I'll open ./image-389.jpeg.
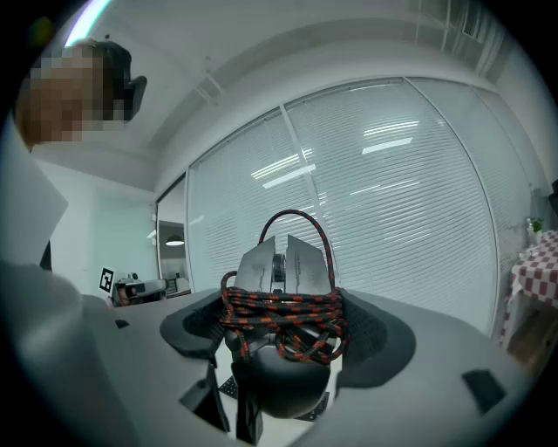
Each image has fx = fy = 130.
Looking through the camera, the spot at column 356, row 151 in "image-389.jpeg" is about 67.2 cm away.
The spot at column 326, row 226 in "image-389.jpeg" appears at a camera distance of 67.7 cm.
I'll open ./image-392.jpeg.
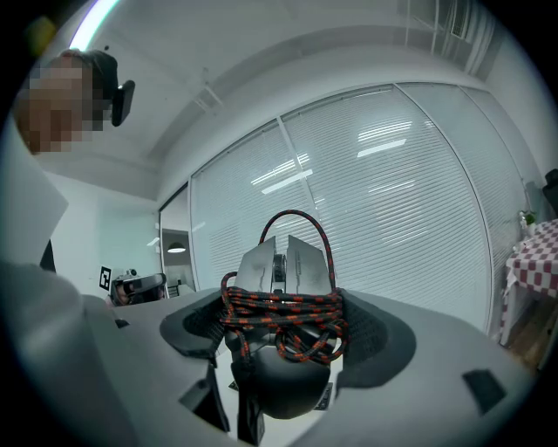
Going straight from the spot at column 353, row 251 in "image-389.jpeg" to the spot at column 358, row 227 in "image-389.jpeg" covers 12.4 cm.
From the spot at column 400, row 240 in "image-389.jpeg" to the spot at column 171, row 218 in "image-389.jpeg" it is 271.1 cm.
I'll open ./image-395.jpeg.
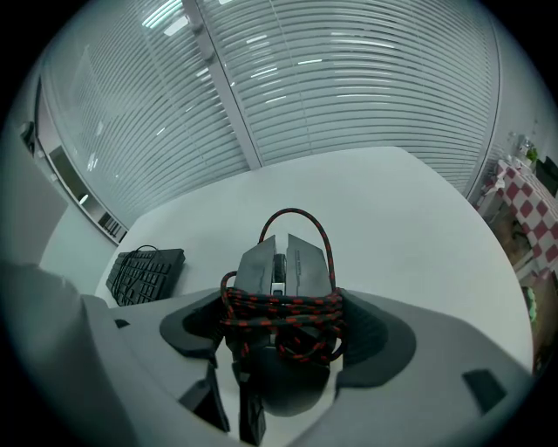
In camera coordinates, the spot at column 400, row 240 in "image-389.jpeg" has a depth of 53.6 cm.
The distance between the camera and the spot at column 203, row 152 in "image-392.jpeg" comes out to 125.8 cm.
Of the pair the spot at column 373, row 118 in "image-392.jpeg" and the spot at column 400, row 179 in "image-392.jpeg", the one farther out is the spot at column 373, row 118 in "image-392.jpeg".
